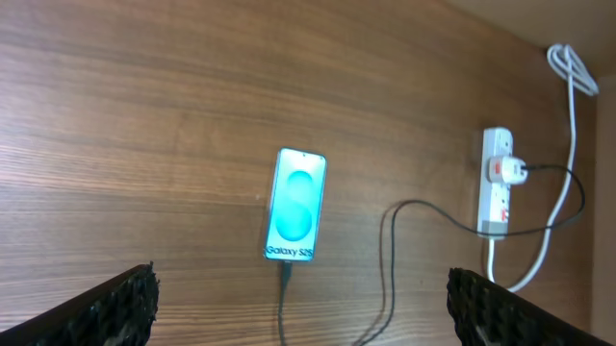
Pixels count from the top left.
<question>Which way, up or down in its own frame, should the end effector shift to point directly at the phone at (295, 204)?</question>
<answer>down</answer>
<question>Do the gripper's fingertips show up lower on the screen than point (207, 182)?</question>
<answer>yes</answer>
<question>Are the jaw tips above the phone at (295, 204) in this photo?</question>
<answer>no</answer>
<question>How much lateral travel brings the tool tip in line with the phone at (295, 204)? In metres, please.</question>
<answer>left by 0.017</answer>
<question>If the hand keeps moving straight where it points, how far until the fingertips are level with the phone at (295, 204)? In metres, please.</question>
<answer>0.284</answer>
